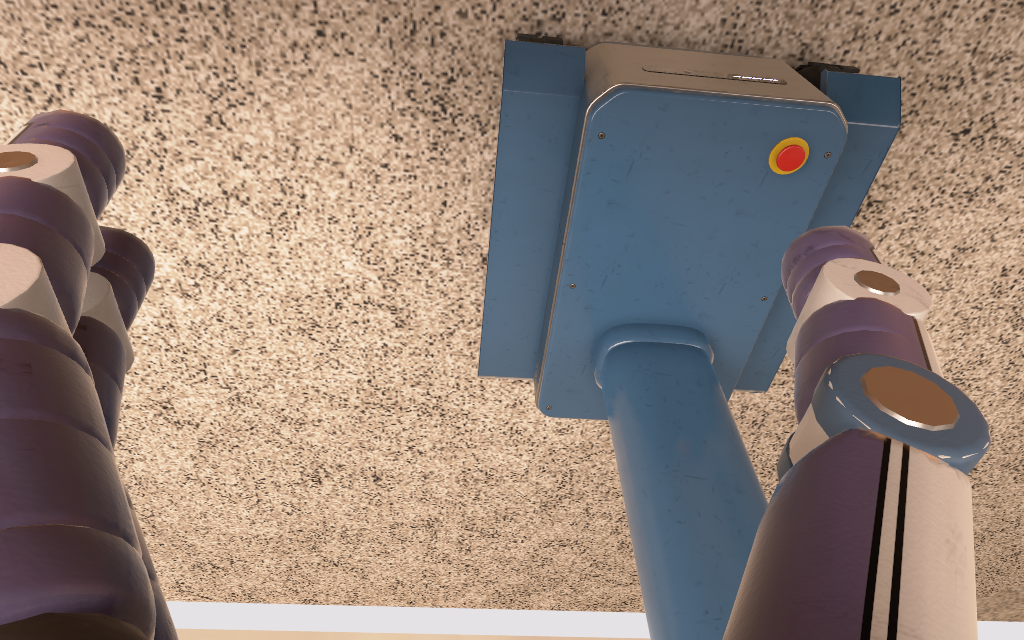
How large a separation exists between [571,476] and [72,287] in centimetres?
158.5

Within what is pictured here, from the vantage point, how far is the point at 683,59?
800 mm

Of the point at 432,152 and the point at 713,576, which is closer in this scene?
the point at 713,576

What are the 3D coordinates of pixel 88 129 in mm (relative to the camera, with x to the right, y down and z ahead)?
(-74, -33, 107)

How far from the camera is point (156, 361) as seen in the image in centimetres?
130.4

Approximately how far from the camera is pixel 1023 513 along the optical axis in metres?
1.752

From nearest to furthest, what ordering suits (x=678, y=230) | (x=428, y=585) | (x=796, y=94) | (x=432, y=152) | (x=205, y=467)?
(x=796, y=94)
(x=678, y=230)
(x=432, y=152)
(x=205, y=467)
(x=428, y=585)

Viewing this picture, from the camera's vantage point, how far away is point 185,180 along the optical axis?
103.8cm

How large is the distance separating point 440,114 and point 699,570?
2.446 ft

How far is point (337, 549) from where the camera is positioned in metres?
1.800

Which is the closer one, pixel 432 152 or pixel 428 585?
pixel 432 152

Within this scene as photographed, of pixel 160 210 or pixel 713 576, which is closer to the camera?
pixel 713 576

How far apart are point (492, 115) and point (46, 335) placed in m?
0.971

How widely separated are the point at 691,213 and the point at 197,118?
30.48 inches

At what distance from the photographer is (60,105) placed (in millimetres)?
953

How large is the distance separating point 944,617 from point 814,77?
95.5 cm

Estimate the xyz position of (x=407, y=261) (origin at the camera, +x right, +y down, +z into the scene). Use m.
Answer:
(-0.197, -0.110, 1.153)

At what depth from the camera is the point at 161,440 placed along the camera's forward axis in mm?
1469

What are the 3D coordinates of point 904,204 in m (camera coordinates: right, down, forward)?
(0.704, -0.207, 1.097)

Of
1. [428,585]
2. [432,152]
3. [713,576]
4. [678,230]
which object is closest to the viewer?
[713,576]

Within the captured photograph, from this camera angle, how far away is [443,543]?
5.875 feet

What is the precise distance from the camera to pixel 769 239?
0.821 meters

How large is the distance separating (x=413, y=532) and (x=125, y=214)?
1.114m
